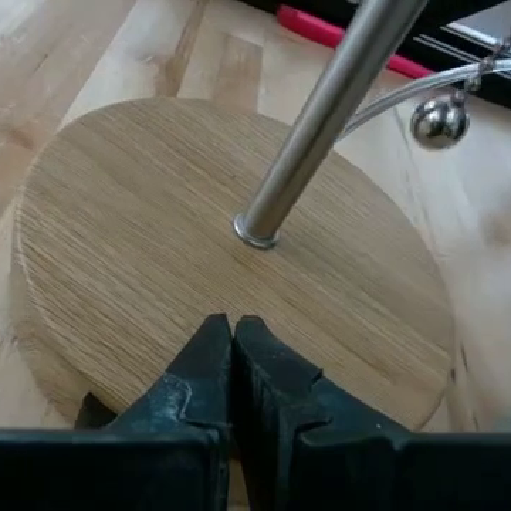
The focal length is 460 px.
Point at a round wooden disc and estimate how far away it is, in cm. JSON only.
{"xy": [134, 260], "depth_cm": 13.1}
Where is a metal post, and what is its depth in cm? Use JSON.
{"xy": [301, 162], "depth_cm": 12.6}
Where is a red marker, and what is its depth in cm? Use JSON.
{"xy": [297, 22], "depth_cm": 29.8}
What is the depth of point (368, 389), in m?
0.119
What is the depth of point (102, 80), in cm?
20.4
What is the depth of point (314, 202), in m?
0.157
